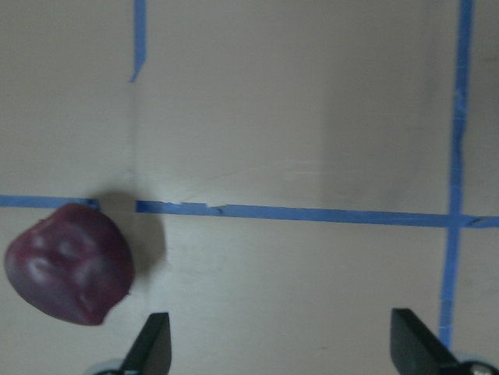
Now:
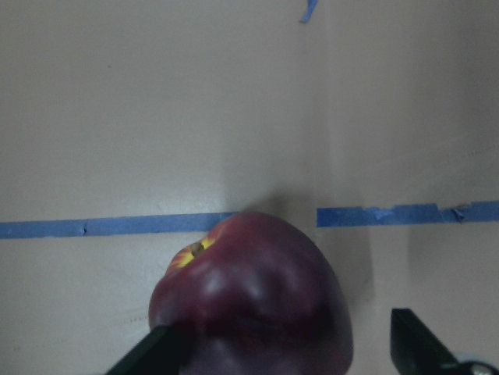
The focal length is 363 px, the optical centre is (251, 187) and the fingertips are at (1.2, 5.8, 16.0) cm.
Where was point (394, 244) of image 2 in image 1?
[181, 227]
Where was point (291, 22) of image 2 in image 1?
[122, 80]
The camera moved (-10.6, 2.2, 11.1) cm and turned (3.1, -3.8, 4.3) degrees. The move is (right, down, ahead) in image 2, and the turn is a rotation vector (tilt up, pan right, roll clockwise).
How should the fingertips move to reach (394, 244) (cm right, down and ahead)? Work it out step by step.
Match in image 1: (181, 227)
Lens distortion: small
Without the rotation = (181, 227) rotated by (-3.1, 3.8, -4.3) degrees = (209, 251)
Disparity in x = 209 - 394 = -185 px
Pixels from centre = 209 - 251 = -42 px
Depth = (focal length · move right - pixels from centre · move ahead) / disparity = (363 · (-10.6) - (-42) · 11.1) / (-185) = (-3847.8 - (-466.2)) / (-185) = -3381.6 / (-185) = 18.3 cm
Right of the camera = (x - centre x) · depth / focal length = (394 - 251) · 18.3 / 363 = 7.2 cm
Down from the camera = (y - centre y) · depth / focal length = (244 - 187) · 18.3 / 363 = 2.9 cm
From the fingertips = (right, down, depth) - fingertips = (7.2, 2.9, 18.3) - (1.2, 5.8, 16.0) = (6.0, -2.9, 2.3) cm
Would the fingertips close on that exact spot? no
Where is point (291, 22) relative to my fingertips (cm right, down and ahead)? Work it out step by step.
Match in image 1: (122, 80)
Lens distortion: small
Without the rotation = (122, 80) rotated by (-3.1, 3.8, -4.3) degrees = (143, 112)
Disparity in x = 143 - 291 = -148 px
Pixels from centre = 143 - 251 = -108 px
Depth = (focal length · move right - pixels from centre · move ahead) / disparity = (363 · (-10.6) - (-108) · 11.1) / (-148) = (-3847.8 - (-1198.8)) / (-148) = -2649 / (-148) = 17.9 cm
Right of the camera = (x - centre x) · depth / focal length = (291 - 251) · 17.9 / 363 = 2.0 cm
Down from the camera = (y - centre y) · depth / focal length = (22 - 187) · 17.9 / 363 = -8.1 cm
From the fingertips = (right, down, depth) - fingertips = (2.0, -8.1, 17.9) - (1.2, 5.8, 16.0) = (0.8, -13.9, 1.9) cm
Would the fingertips close on that exact spot? no
